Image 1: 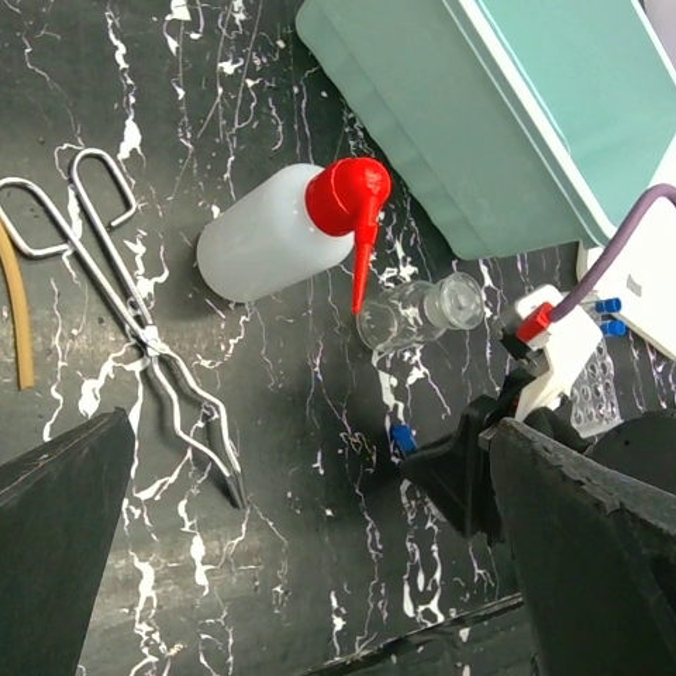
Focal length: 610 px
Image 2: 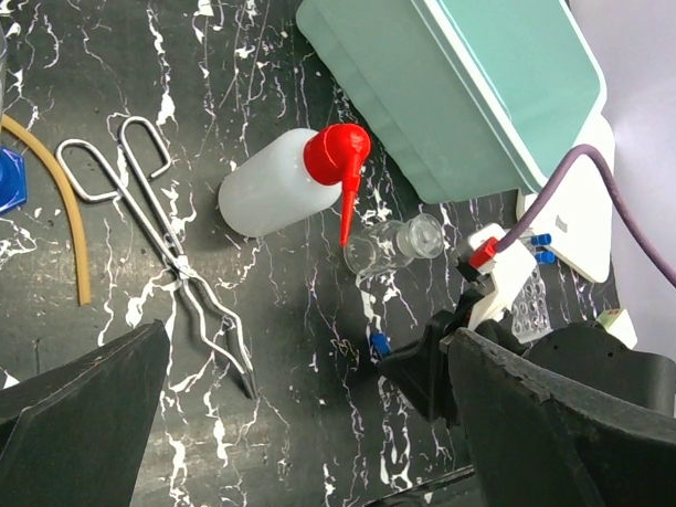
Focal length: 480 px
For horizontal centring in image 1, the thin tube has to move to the left.
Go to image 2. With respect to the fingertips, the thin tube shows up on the right side of the frame.
